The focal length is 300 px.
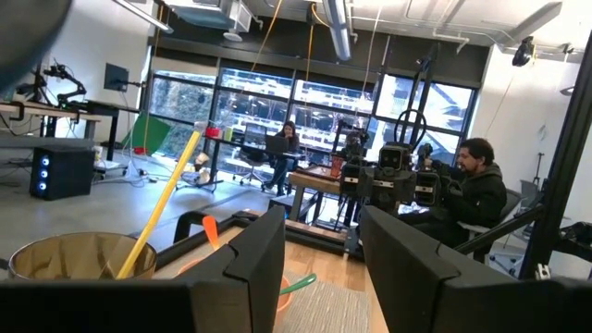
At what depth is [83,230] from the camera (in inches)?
93.75

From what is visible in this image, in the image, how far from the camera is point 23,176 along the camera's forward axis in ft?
10.453

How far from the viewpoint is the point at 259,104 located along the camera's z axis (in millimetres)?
4754

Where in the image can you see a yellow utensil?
(160,203)

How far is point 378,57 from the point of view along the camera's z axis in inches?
169.94

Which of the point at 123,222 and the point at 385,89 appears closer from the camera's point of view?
the point at 123,222

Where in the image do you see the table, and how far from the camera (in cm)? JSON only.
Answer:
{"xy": [348, 271], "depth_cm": 67.7}

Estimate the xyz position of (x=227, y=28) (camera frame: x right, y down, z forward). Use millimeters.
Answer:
(-1097, -2187, 4609)

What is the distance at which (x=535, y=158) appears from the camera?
3.594m

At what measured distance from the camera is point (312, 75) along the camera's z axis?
4.551m

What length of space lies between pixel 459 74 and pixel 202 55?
3.917m

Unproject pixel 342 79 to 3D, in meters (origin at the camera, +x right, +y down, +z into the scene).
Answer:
(0.665, -1.348, 4.455)

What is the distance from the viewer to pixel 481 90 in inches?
148.90

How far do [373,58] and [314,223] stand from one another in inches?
104.04

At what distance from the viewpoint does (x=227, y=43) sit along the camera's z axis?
482.5cm

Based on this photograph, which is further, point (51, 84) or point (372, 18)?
point (372, 18)

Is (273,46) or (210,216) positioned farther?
(273,46)

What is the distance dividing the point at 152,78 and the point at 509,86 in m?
5.339

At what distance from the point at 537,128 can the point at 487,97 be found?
2.221 ft
